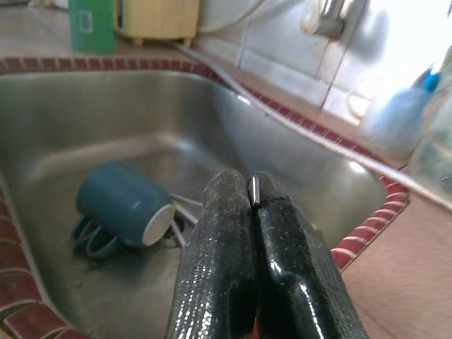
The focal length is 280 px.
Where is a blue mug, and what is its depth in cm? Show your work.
Position in the image: (124, 208)
Opposite edges: (91, 257), (144, 176)
Span in the image = √((144 - 91)² + (257 - 176)²) = 97 px
True span ≈ 10.9 cm
Distance = focal length × true span / span in the image = 280 × 10.9 / 97 = 31.5 cm
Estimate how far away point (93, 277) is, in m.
0.311
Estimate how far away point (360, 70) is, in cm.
39.4
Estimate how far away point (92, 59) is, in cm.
41.8
